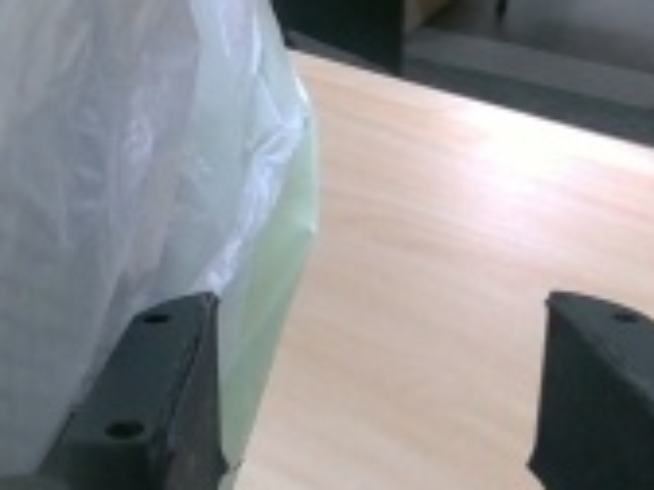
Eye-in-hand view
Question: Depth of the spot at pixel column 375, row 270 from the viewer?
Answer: 0.360 meters

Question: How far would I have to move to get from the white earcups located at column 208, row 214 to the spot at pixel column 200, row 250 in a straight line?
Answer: I can't see the white earcups here.

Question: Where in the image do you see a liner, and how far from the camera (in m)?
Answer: column 126, row 192, 0.110 meters

